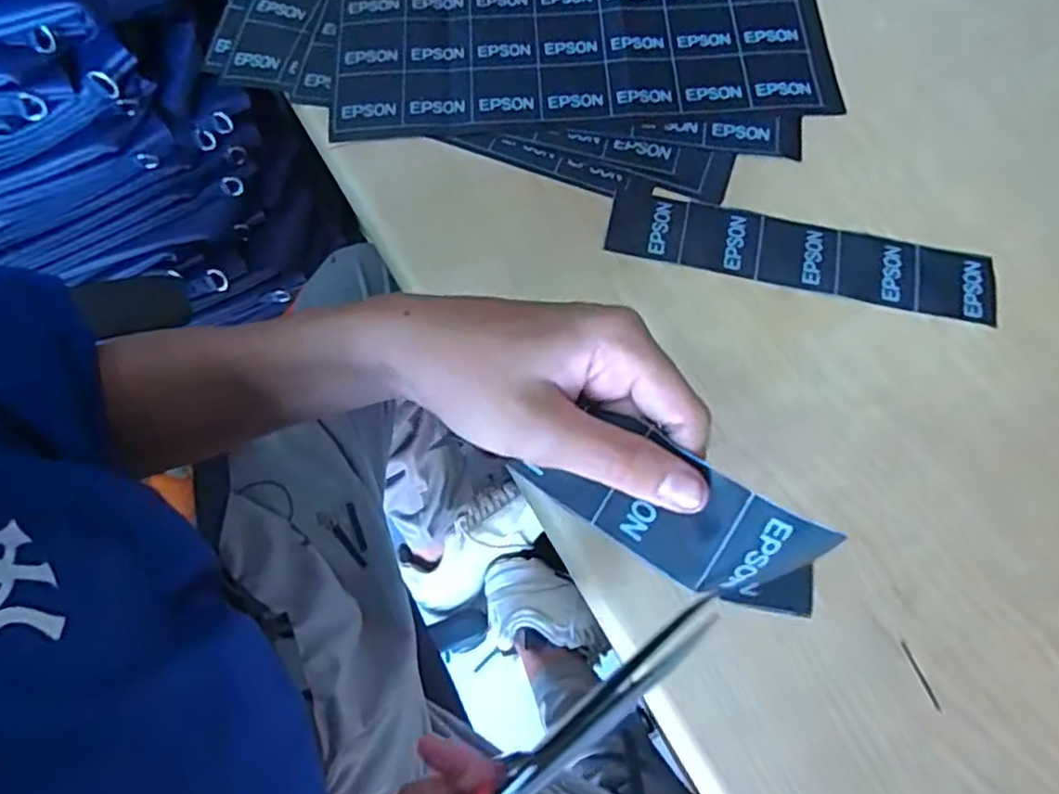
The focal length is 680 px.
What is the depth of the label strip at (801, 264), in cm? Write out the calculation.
Edge pixels: (609, 217), (995, 294)
Physical span ≈ 20.6 cm
Span in pixels = sqrt((995 - 609)^2 + (294 - 217)^2) = 394 px
Depth = focal length * physical span / span in pixels = 680 * 20.6 / 394 = 35.6 cm
